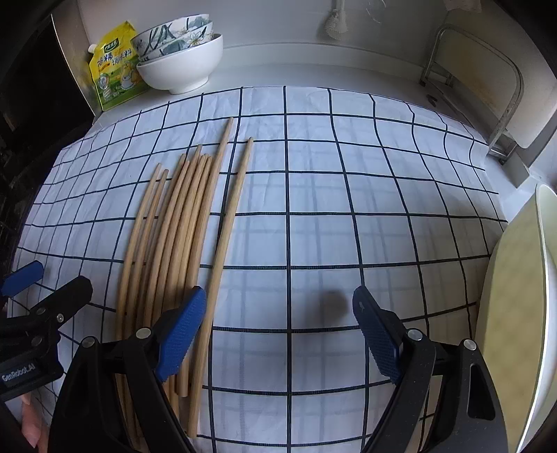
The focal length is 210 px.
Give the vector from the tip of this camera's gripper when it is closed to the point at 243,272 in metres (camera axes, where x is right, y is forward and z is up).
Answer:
(-0.024, 0.003, 0.015)

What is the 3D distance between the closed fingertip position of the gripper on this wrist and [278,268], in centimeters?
1.8

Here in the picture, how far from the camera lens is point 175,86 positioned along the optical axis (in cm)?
22.4

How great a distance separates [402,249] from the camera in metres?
0.135

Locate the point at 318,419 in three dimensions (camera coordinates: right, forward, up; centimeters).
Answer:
(2.3, 9.1, -10.7)

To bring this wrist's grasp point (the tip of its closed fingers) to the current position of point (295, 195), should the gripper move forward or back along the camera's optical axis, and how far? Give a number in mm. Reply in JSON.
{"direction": "forward", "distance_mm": 26}

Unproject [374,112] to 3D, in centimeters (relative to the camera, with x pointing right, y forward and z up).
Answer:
(10.0, 18.2, 13.3)

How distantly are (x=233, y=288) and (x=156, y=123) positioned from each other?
0.217 metres

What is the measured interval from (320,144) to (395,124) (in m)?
0.095

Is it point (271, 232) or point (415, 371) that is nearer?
point (415, 371)

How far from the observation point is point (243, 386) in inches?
4.02

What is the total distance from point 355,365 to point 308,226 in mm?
96

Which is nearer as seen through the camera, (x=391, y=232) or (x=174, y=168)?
(x=391, y=232)

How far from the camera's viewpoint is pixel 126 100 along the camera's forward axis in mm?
274

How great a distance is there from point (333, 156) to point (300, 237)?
8.3 centimetres

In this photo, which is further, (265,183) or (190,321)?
(265,183)

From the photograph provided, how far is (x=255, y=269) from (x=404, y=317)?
0.103m

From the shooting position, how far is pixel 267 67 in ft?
0.908

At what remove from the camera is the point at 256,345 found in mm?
113

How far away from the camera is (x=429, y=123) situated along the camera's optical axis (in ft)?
0.562

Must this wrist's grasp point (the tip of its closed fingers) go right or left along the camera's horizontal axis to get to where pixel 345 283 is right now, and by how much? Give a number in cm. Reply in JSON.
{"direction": "right", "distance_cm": 4.0}

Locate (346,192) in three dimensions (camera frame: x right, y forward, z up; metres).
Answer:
(0.051, 0.156, 0.034)

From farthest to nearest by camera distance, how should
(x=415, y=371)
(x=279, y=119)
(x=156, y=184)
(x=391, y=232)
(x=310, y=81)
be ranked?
(x=310, y=81) > (x=279, y=119) > (x=156, y=184) > (x=391, y=232) > (x=415, y=371)

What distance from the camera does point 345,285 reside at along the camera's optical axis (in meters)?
0.127

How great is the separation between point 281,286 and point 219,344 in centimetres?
5.2

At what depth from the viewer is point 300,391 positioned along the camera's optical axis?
0.328 feet

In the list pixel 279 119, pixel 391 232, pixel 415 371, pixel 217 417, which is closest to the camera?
pixel 415 371
